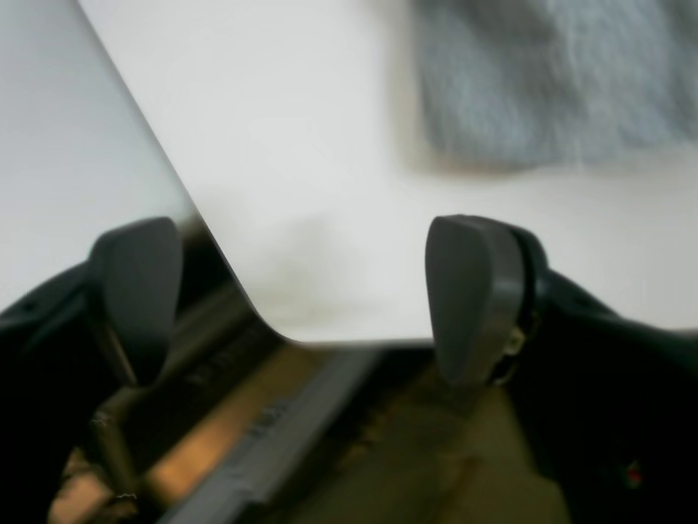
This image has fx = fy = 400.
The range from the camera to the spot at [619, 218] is 18.3 cm.
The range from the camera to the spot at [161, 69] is 29.8 cm.
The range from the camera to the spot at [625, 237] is 18.5 cm.
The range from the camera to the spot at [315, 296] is 32.2 cm.
